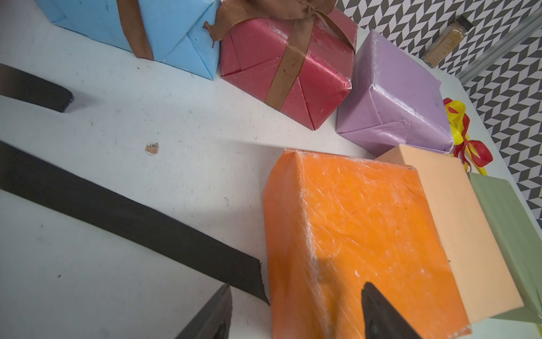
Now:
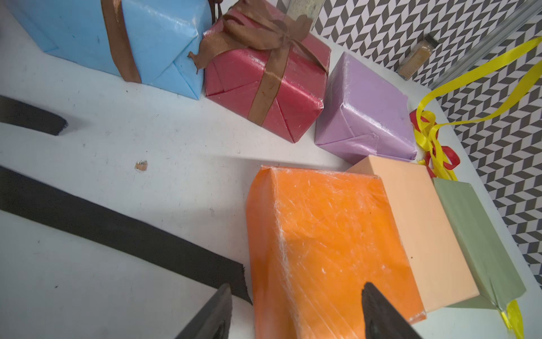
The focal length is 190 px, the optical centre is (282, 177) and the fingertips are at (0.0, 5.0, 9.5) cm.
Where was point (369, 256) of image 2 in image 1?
[406, 258]
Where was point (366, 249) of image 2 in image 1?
[403, 250]
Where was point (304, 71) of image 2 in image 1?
[329, 47]
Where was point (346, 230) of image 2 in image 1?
[380, 226]
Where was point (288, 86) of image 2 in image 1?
[313, 62]
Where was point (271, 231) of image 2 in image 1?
[296, 224]
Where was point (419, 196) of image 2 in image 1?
[455, 192]
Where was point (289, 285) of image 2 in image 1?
[318, 289]
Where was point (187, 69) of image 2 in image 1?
[202, 43]
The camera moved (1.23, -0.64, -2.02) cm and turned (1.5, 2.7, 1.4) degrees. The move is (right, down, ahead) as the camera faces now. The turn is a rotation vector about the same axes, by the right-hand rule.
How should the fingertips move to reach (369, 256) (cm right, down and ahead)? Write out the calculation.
Same point in image 1: (406, 258)
Lens distortion: small
Corrected for the turn = (406, 258) rotated by (-1.5, -2.7, -1.4) degrees = (397, 259)
Parallax in x = 397 − 369 = 28 px
Pixels from centre = 397 − 282 = 115 px
Depth = (focal length × move right − pixels from centre × move ahead) ÷ parallax = (190 × 1.23 − 115 × (-2.02)) ÷ 28 = (233.7 − (-232.3)) ÷ 28 = 466 ÷ 28 = 16.6 cm
Right of the camera ≈ 7.6 cm
Down from the camera ≈ 6.5 cm
From the fingertips = (right, down, depth) − fingertips = (7.6, 6.5, 16.6) − (0.0, 5.0, 9.5) = (7.6, 1.5, 7.1) cm
Between the fingers? no
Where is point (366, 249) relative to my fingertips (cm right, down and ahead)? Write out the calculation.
Same point in image 1: (403, 250)
Lens distortion: small
Corrected for the turn = (403, 250) rotated by (-1.5, -2.7, -1.4) degrees = (394, 251)
Parallax in x = 394 − 366 = 28 px
Pixels from centre = 394 − 282 = 112 px
Depth = (focal length × move right − pixels from centre × move ahead) ÷ parallax = (190 × 1.23 − 112 × (-2.02)) ÷ 28 = (233.7 − (-226.24)) ÷ 28 = 459.94 ÷ 28 = 16.4 cm
Right of the camera ≈ 7.2 cm
Down from the camera ≈ 5.8 cm
From the fingertips = (right, down, depth) − fingertips = (7.2, 5.8, 16.4) − (0.0, 5.0, 9.5) = (7.2, 0.8, 6.9) cm
Between the fingers? no
